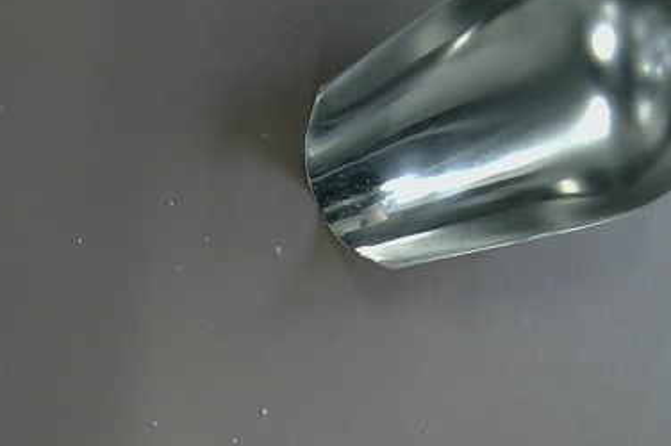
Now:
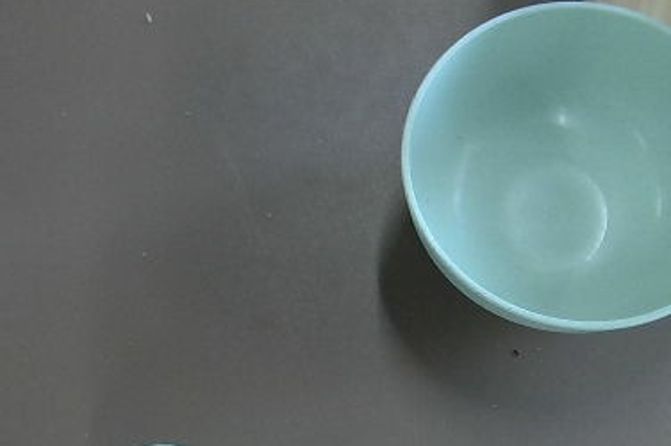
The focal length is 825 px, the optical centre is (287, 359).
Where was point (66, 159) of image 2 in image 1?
out of view
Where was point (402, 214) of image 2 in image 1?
out of view
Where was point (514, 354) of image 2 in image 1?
out of view
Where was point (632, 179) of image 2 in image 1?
out of view
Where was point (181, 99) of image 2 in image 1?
out of view
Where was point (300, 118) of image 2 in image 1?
out of view
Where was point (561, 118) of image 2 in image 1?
out of view
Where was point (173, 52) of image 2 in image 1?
out of view
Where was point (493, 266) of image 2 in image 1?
out of view
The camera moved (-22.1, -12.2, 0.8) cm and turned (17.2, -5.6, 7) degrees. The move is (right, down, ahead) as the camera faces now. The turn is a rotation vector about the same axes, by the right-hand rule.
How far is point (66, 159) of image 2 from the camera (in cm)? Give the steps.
In image 1: out of view, so can't triangulate
Depth by eye ≈ 38.5 cm
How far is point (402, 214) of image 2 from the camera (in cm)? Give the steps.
In image 1: out of view, so can't triangulate
Depth by eye ≈ 37.2 cm
